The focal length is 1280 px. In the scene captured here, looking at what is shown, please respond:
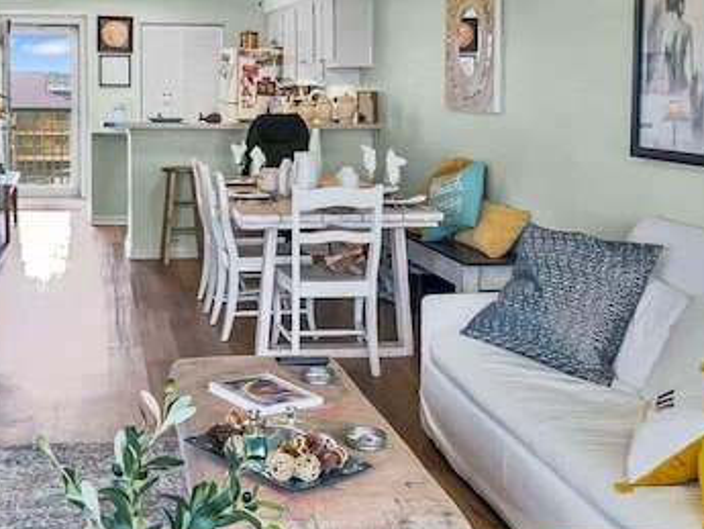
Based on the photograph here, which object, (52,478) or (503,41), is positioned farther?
(503,41)

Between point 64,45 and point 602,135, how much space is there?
10321 millimetres

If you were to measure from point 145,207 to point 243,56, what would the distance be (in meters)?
2.25

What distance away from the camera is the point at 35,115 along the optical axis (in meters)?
14.8

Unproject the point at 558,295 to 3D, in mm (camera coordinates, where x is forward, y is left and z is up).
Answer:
(4471, -713, -107)

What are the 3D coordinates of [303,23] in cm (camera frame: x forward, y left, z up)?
(1071, 41, 199)

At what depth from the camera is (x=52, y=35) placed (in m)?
14.6

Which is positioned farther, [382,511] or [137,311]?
[137,311]

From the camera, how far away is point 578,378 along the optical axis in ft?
13.8

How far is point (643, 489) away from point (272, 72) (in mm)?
8826

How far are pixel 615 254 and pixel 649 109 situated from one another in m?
0.94

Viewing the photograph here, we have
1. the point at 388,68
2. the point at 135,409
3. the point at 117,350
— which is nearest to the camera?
the point at 135,409

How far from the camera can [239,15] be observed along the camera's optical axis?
41.6 feet

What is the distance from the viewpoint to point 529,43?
6.52 metres

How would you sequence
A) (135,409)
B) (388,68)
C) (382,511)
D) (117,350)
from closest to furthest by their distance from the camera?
(382,511) < (135,409) < (117,350) < (388,68)

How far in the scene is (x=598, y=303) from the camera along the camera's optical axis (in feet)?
14.1

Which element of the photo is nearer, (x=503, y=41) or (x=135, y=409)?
(x=135, y=409)

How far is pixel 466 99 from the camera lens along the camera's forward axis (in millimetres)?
7457

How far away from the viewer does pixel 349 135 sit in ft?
32.1

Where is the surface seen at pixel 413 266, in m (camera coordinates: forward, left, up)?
(7.50, -0.36, -0.01)

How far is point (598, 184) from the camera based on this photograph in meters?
5.65

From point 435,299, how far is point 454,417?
1.97ft

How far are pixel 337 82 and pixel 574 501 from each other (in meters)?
7.17
